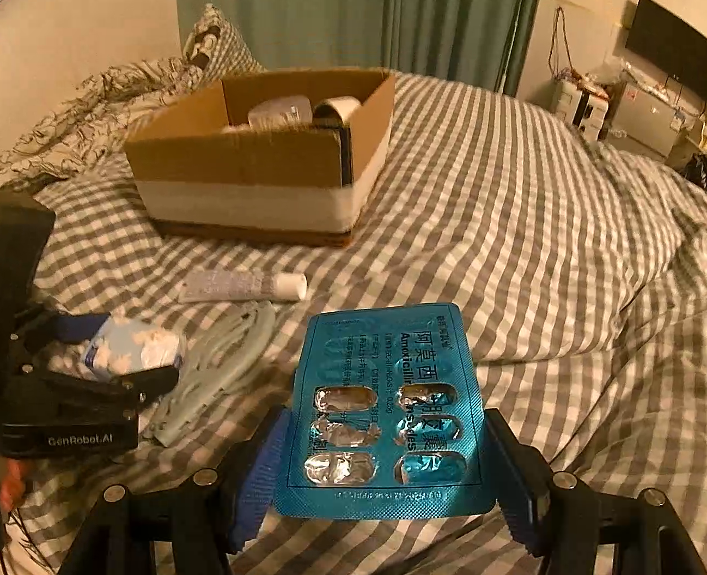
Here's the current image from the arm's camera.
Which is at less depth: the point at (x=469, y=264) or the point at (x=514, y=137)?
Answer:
point at (x=469, y=264)
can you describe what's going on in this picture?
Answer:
a black gripper is holding up a blue blister pack with several of its pockets popped open, above a bed with a checked cover. a small tube, a pale coiled bundle and an open cardboard box with a few things in it are on the bed, and another gripper on the left is by a small blue and white packet. there's a greenish curtain behind the bed and some clutter off to the right.
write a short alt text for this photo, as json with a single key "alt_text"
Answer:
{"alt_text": "a gripper holding a blue blister pack over a bed with a checked cover, with an open cardboard box behind it"}
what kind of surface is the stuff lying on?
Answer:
a bed with a checked cover
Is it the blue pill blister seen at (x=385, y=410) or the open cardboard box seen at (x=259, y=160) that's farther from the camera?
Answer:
open cardboard box
